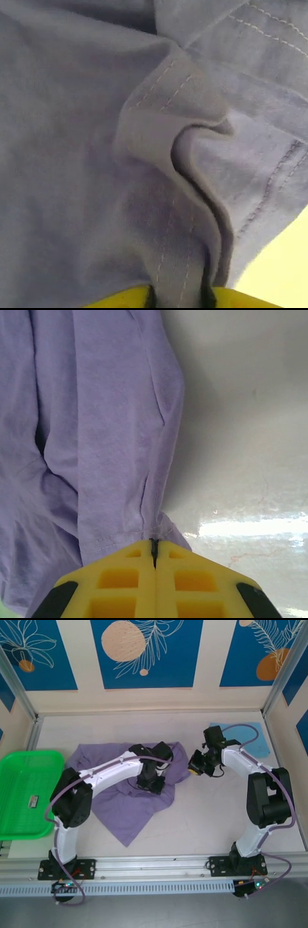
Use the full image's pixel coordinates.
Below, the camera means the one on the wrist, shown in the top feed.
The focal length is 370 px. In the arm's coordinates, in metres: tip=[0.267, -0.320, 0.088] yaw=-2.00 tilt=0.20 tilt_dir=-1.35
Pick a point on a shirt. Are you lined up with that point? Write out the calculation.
Shirt: pixel (13, 129)
Spot straight below the gripper: (179, 305)
Gap right in the image ≈ -0.048 m
Gap up in the image ≈ 0.036 m
Image right, in the arm's axes = (cos(yaw), sin(yaw)) = (cos(-2.00), sin(-2.00)) = (-0.416, -0.909)
Image up, in the arm's axes = (-sin(yaw), cos(yaw)) = (0.909, -0.416)
Move = gap right * image right + gap up * image up = -0.048 * (-0.416, -0.909) + 0.036 * (0.909, -0.416) = (0.053, 0.029) m
New position = tip + move = (0.267, -0.320) + (0.053, 0.029) = (0.320, -0.291) m
Length of the move = sqrt(0.053^2 + 0.029^2) = 0.060 m
Lined up (within 0.02 m)? 0.060 >= 0.02, so no
